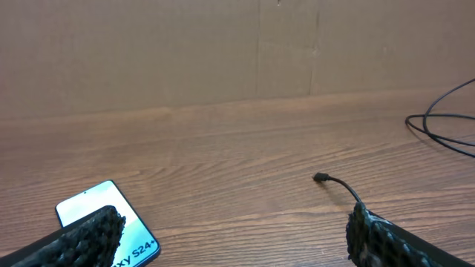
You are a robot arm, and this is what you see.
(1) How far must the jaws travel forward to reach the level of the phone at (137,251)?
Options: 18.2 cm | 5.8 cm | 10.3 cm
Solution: 10.3 cm
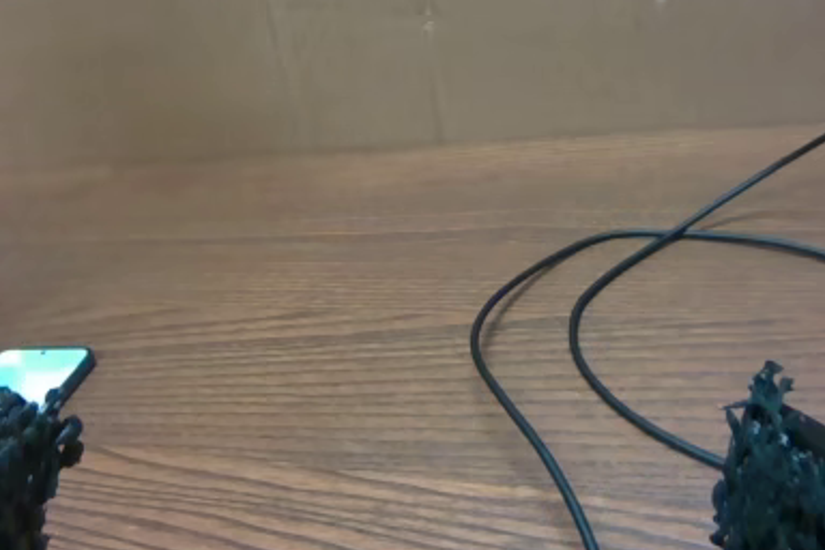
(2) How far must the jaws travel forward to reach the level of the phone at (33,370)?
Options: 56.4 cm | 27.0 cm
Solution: 27.0 cm
